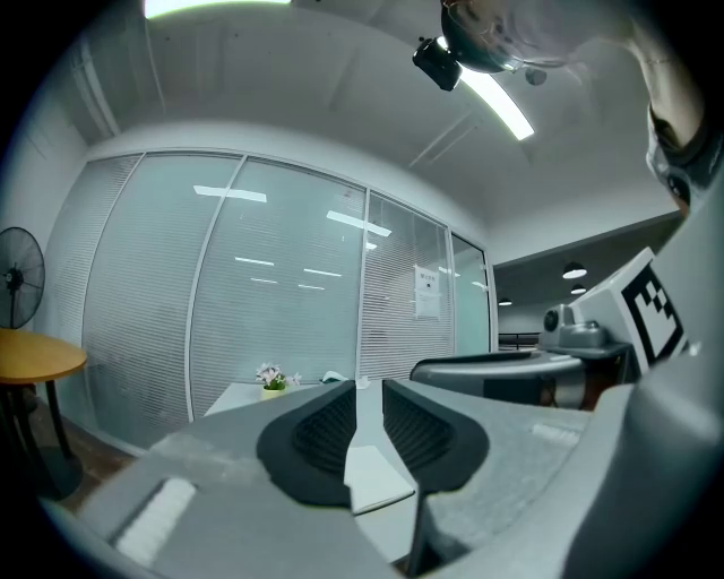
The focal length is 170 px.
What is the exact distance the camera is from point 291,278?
101.4cm

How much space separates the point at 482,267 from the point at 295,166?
2.377 meters

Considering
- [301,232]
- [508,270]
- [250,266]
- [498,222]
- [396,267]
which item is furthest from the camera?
[508,270]

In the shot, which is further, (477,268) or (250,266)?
(477,268)

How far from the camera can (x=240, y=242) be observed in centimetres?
89.8

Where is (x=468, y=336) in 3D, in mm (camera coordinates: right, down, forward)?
(1130, 463, 1658)

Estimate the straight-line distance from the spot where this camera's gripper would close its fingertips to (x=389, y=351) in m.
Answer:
1.185

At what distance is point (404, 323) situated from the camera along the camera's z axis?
51.59 inches

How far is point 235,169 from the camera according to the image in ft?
2.953

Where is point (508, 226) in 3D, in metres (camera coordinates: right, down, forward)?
(1.933, -0.908, 1.805)

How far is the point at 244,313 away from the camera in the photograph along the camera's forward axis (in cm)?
86.8

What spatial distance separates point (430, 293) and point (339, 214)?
3.349ft

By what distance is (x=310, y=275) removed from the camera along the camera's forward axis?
106.9cm

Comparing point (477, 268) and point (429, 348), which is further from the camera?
point (477, 268)

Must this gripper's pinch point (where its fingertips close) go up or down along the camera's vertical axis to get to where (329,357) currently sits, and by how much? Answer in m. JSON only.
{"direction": "down", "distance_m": 0.359}

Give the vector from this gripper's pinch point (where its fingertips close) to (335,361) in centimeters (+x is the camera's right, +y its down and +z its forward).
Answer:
(-19.9, 38.6, 94.7)

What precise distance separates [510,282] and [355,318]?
469.6cm

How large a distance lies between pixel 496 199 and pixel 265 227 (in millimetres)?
2935

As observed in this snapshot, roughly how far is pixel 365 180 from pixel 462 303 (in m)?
1.550

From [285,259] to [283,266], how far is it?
4.7 centimetres

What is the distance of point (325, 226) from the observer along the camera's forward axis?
45.60 inches

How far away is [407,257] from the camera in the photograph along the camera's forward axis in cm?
143.1

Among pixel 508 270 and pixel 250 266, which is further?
pixel 508 270

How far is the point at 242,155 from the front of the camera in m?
0.918

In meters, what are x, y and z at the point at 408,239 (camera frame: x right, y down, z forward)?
(0.397, -0.495, 1.469)

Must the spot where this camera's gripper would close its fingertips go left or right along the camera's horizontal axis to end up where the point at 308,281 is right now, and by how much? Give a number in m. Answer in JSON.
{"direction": "left", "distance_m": 0.370}

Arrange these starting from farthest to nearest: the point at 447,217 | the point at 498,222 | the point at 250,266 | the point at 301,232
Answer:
the point at 498,222 → the point at 447,217 → the point at 301,232 → the point at 250,266
